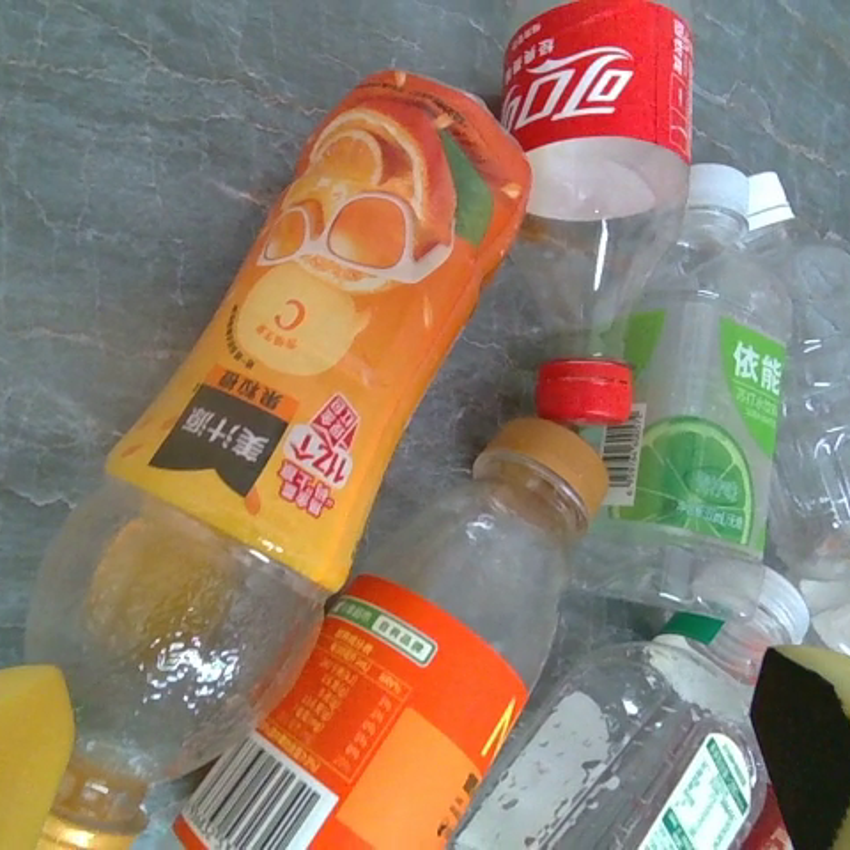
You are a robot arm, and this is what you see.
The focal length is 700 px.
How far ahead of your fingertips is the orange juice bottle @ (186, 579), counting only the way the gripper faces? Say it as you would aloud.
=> Forty millimetres.
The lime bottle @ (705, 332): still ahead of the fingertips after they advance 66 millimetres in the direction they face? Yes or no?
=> Yes.
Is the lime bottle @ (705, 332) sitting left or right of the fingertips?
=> Right.
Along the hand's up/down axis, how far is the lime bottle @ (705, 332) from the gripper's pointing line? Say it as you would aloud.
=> Up: two millimetres.
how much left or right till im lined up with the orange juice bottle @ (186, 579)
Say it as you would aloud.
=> Left: forty-four millimetres.
